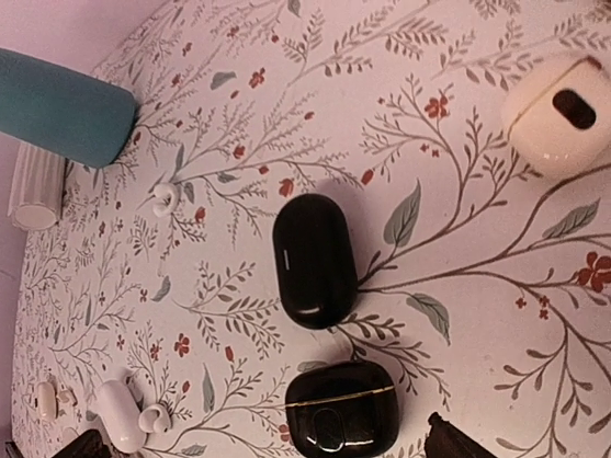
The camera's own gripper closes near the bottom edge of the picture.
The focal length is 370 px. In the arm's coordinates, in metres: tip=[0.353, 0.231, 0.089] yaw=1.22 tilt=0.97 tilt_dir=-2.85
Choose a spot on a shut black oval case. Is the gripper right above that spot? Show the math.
Shut black oval case: at (315, 262)
Where the gripper would land: (364, 421)
Offset right in the image ≈ -0.019 m
Offset up in the image ≈ 0.070 m
Image right, in the arm's axes = (cos(yaw), sin(yaw)) = (cos(1.22), sin(1.22)) = (0.344, 0.939)
Image up, in the arm's axes = (-sin(yaw), cos(yaw)) = (-0.939, 0.344)
Move = offset right × image right + offset up × image up = -0.019 × (0.344, 0.939) + 0.070 × (-0.939, 0.344) = (-0.072, 0.006) m
New position = tip + move = (0.353, 0.231) + (-0.072, 0.006) = (0.281, 0.237) m
Distance to move = √((-0.072)² + 0.006²) = 0.072 m
Lined up (within 0.02 m)? 0.072 ≥ 0.02, so no
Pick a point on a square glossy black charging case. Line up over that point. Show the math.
Square glossy black charging case: at (340, 411)
Where the gripper would land: (364, 421)
Offset right in the image ≈ -0.010 m
Offset up in the image ≈ 0.004 m
Image right, in the arm's axes = (cos(yaw), sin(yaw)) = (cos(1.22), sin(1.22)) = (0.344, 0.939)
Image up, in the arm's axes = (-sin(yaw), cos(yaw)) = (-0.939, 0.344)
Move = offset right × image right + offset up × image up = -0.010 × (0.344, 0.939) + 0.004 × (-0.939, 0.344) = (-0.007, -0.008) m
New position = tip + move = (0.353, 0.231) + (-0.007, -0.008) = (0.346, 0.223) m
Distance to move = √((-0.007)² + (-0.008)²) = 0.011 m
Already lined up (within 0.02 m)? 0.011 < 0.02, so yes
